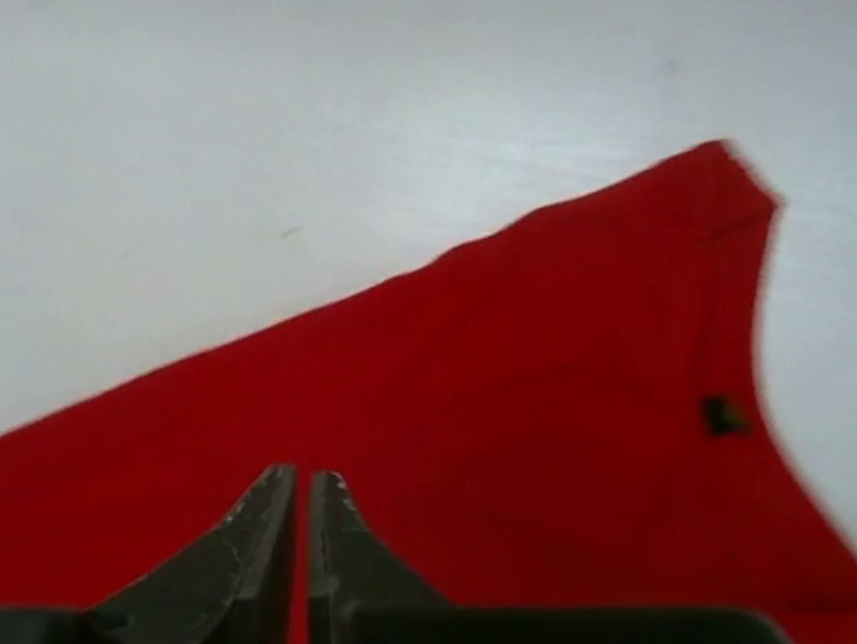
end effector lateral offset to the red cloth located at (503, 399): 80 millimeters right
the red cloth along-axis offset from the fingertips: 126 millimeters
